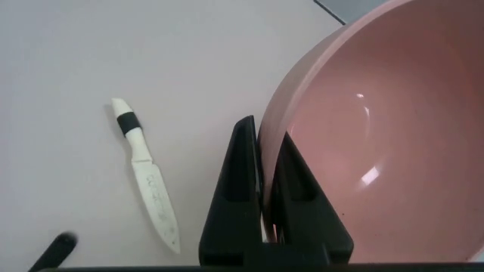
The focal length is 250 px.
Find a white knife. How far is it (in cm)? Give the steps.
Location: (147, 185)
Edge pixels: (135, 179), (159, 171)
Apparent span = sqrt((159 - 135)^2 + (179 - 171)^2) = 25 px
Actual span: about 2.8 cm
Depth = focal length * actual span / apparent span = 250 * 2.8 / 25 = 28.0 cm
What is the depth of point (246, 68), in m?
0.46
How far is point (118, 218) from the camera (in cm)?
26.3
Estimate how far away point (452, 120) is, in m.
0.14
